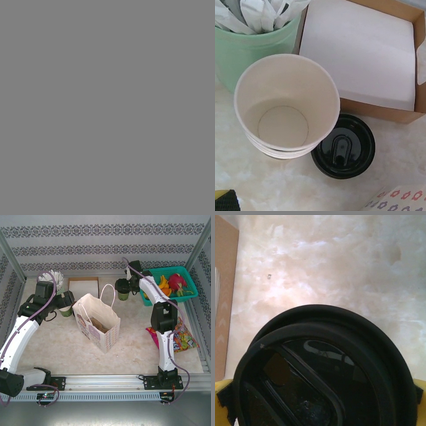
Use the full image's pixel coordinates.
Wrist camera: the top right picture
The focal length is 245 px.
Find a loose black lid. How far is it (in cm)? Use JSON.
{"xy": [343, 145], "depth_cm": 35.4}
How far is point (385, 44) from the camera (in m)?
0.431
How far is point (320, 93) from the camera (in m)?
0.249
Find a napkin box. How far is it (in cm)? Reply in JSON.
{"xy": [360, 51], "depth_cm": 41.0}
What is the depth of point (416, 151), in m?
0.416
